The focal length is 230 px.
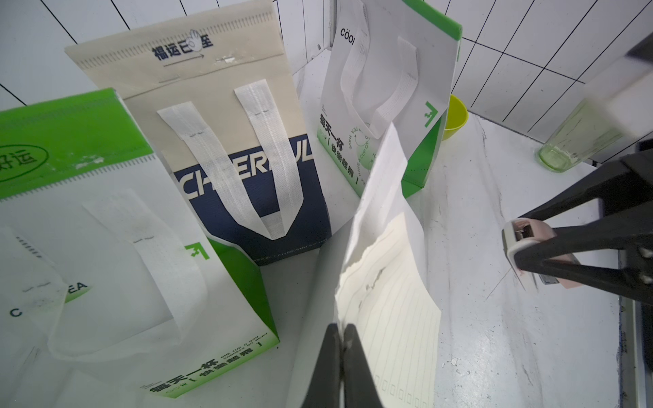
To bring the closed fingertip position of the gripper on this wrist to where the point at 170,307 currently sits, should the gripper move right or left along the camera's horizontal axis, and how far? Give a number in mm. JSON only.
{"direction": "left", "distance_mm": 115}

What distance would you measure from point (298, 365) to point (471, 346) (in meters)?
0.221

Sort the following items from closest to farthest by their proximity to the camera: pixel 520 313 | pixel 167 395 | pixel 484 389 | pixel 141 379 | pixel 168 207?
1. pixel 168 207
2. pixel 141 379
3. pixel 167 395
4. pixel 484 389
5. pixel 520 313

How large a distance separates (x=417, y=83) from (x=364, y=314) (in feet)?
0.739

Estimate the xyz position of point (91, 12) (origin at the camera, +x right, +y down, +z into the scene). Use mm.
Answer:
(-274, -201, 255)

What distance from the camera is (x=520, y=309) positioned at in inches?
12.66

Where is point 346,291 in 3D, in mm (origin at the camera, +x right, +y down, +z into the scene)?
(4, 32, 92)

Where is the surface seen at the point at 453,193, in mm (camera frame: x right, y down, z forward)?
(205, -20, 406)

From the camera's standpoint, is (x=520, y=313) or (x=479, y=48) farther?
(x=479, y=48)

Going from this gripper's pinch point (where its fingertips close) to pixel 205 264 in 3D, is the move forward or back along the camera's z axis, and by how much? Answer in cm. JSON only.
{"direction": "forward", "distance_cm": 7.0}

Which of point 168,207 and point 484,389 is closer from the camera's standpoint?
point 168,207

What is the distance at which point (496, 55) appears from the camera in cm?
49.2

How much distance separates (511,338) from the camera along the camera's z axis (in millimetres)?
304

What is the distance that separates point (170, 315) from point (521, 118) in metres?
0.727

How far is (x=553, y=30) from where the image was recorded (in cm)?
42.2

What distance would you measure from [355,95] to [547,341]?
402 millimetres

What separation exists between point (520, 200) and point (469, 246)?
0.144 metres

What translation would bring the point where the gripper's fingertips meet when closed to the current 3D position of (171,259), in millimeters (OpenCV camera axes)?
(-112, -17, 58)

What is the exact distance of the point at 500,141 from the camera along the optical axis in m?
0.472

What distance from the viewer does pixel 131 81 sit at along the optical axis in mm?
147

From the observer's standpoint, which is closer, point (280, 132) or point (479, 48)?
point (280, 132)

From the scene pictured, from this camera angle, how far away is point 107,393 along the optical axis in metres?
0.255

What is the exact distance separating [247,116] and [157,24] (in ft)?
0.229

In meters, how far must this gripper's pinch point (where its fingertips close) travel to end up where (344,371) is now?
0.023

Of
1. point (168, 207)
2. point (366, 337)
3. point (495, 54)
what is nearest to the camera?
point (366, 337)

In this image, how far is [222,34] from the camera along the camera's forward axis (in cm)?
14.6

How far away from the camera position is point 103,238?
0.133 metres
